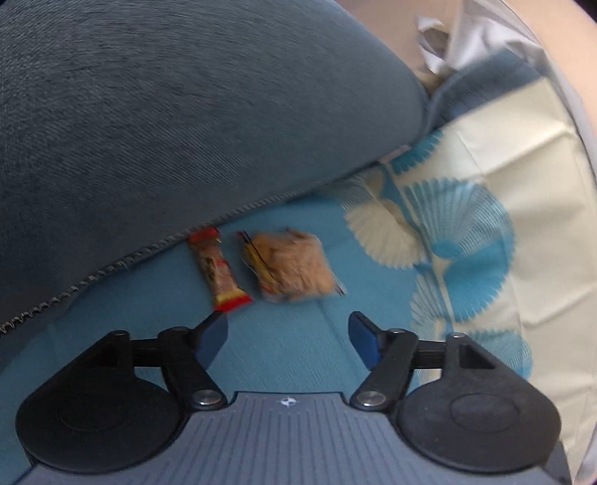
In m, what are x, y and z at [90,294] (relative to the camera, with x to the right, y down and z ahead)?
(-0.140, 0.034, 0.147)

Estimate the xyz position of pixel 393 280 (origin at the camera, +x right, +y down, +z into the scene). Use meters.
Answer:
(0.141, 0.055, 0.392)

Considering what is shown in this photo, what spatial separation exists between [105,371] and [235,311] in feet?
0.526

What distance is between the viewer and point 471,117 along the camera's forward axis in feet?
1.164

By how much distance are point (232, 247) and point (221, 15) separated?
0.635 feet

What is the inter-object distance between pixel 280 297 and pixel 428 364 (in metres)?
0.155

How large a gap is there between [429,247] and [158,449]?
450mm

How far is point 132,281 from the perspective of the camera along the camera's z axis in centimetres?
17.3

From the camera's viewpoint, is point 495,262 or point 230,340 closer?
point 230,340

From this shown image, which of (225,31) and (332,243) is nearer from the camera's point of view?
(225,31)

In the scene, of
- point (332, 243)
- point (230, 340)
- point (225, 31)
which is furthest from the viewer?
point (332, 243)

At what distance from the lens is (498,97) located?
1.058 ft

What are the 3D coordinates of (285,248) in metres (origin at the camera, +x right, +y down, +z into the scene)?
(-0.011, 0.005, 0.227)

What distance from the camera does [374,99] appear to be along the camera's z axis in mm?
191

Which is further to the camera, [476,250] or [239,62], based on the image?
[476,250]

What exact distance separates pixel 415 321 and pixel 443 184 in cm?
22.4

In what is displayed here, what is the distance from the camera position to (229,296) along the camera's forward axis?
209mm

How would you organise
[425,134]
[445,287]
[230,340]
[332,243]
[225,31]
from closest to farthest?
[225,31], [230,340], [332,243], [425,134], [445,287]

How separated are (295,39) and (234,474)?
0.149 m

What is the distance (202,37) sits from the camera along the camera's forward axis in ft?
0.212

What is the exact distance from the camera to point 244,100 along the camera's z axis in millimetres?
89

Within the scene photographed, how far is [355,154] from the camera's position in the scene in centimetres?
22.3

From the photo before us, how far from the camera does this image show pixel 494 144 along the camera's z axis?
343 millimetres
